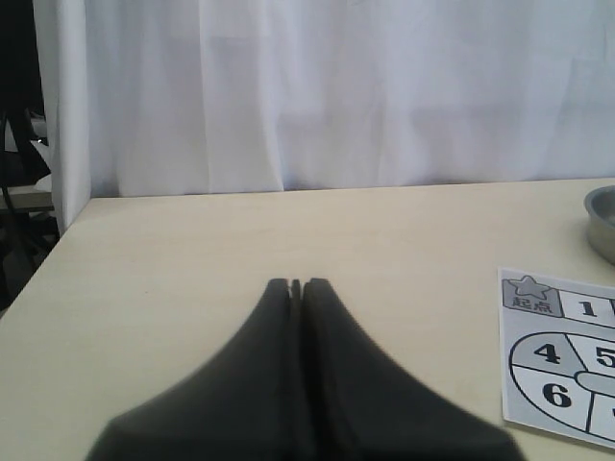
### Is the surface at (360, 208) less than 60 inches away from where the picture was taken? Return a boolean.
True

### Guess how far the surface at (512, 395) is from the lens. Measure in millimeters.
353 millimeters.

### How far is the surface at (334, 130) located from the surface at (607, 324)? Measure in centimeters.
39.7 centimeters.

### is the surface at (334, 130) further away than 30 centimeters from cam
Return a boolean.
True

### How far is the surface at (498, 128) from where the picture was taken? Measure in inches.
26.7 inches.

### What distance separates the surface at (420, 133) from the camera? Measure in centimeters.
67.8 centimeters.

